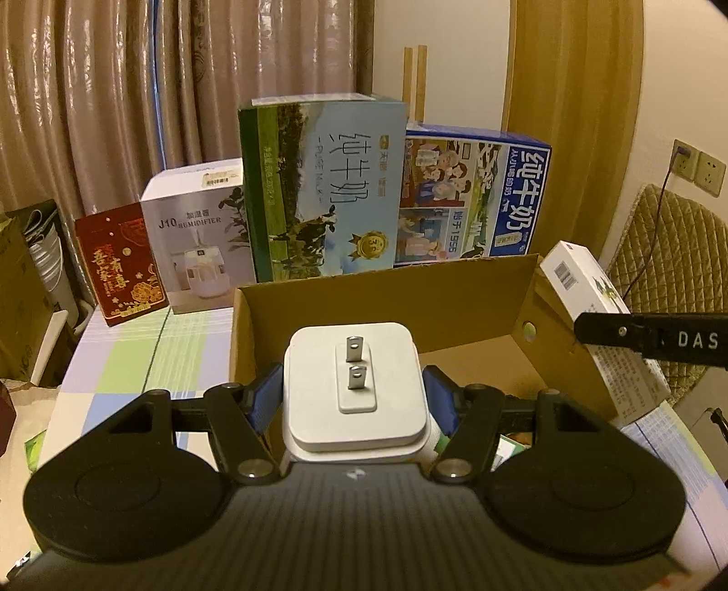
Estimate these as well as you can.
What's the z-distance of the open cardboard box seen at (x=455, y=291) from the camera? Somewhere near 0.355 m.
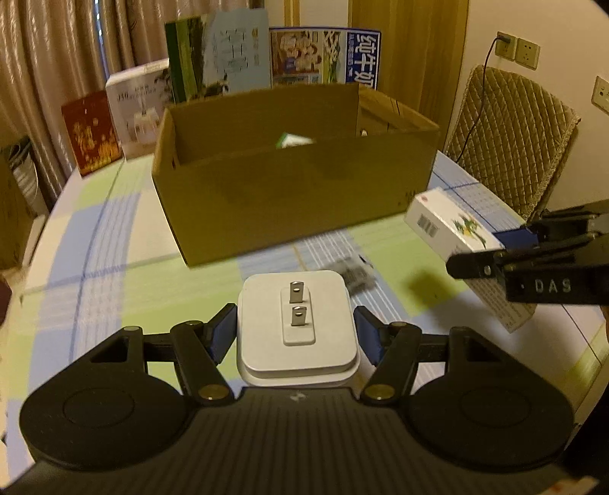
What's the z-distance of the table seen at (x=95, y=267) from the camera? Somewhere near 0.317 m.
